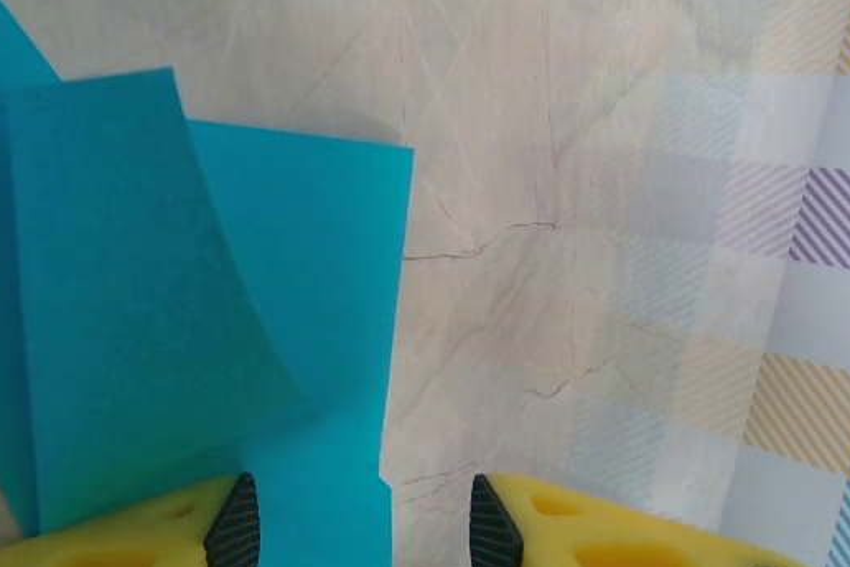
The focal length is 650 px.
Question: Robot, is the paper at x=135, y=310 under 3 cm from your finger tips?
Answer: Nope

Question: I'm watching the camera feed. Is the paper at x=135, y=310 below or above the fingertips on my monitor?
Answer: Above

